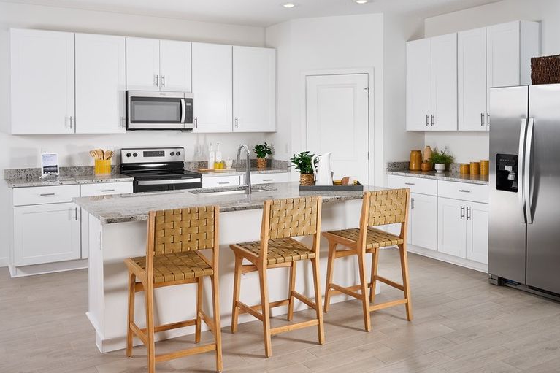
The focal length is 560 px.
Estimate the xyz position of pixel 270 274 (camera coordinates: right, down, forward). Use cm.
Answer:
(-7, 64, 404)

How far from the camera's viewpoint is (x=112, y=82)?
226 inches

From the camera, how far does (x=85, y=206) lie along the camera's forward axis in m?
3.56

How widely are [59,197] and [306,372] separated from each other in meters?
3.24

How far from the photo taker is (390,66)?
6.09 m

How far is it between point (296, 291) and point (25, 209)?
2.73 metres

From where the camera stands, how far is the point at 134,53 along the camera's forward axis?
5.83 m

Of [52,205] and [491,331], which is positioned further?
[52,205]

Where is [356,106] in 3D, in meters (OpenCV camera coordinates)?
(0.86, -0.89, 6.19)

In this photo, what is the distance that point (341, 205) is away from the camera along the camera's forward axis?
4.28 meters

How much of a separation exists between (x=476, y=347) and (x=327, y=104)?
3491 millimetres

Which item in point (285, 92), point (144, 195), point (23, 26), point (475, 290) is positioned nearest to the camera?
point (144, 195)

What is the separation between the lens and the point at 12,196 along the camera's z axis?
5.14 m

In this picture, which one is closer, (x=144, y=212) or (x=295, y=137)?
(x=144, y=212)

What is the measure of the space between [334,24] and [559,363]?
13.8 feet

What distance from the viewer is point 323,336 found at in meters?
3.55

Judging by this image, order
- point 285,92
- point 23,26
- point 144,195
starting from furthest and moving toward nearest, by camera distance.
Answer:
point 285,92
point 23,26
point 144,195

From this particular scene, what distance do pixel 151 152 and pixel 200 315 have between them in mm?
3120

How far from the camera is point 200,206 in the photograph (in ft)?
9.91

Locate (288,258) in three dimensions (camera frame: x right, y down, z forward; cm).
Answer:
(5, 44, 340)

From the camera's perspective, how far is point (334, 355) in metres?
3.40

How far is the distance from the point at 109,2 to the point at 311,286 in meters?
3.44
